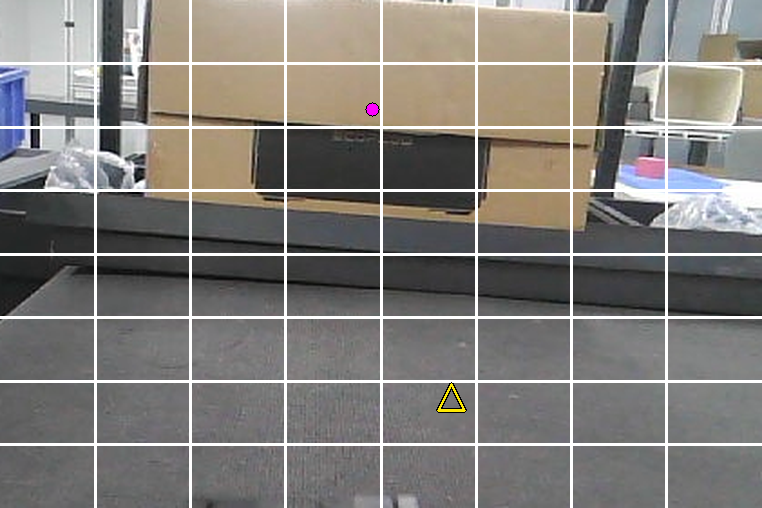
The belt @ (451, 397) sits 64.7 centimetres from the camera.
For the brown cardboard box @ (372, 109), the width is 21.6 centimetres.
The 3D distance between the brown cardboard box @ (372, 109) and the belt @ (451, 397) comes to 35.8 centimetres.
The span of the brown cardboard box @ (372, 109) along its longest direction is 45.8 centimetres.
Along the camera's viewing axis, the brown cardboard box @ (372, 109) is 89.0 centimetres out.
